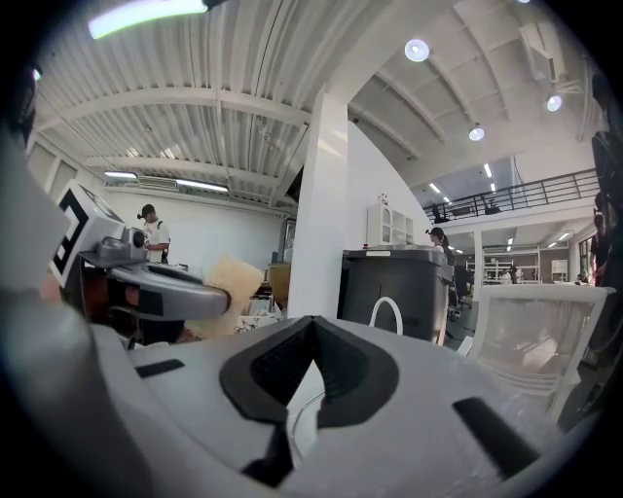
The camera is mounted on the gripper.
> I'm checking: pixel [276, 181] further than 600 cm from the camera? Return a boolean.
False
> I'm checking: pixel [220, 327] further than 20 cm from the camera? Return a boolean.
False
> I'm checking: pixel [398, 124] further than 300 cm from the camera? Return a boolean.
True
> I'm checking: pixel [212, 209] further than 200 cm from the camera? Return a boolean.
True
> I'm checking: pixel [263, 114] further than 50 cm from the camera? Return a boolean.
True
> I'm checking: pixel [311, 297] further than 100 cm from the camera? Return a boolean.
False
